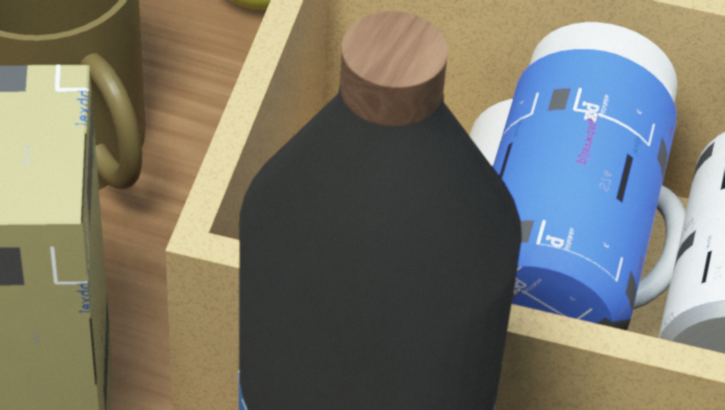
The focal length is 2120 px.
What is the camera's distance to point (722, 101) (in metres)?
0.924

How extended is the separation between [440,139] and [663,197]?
12.26 inches

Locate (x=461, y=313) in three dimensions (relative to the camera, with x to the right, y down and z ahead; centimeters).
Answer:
(3.0, 3.2, 63.4)

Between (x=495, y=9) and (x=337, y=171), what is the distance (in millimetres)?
319

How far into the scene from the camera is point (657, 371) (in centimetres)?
77.0

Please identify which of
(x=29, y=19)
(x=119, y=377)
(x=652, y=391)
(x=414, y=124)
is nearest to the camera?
(x=414, y=124)

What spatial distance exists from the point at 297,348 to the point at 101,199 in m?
0.336

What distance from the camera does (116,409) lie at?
2.919 feet

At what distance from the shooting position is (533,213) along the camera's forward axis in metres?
0.793

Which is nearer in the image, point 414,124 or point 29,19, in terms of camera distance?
point 414,124

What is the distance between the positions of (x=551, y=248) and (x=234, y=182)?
0.130 meters

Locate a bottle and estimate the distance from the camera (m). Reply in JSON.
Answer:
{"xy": [377, 244], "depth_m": 0.619}

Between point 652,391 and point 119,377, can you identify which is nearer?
point 652,391

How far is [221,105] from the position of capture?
1.004 meters

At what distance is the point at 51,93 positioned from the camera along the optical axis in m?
0.761

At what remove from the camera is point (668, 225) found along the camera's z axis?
898 millimetres

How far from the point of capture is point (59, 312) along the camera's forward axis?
0.761 m

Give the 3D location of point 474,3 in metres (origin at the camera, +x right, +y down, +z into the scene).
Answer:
(0.049, -0.087, 0.919)
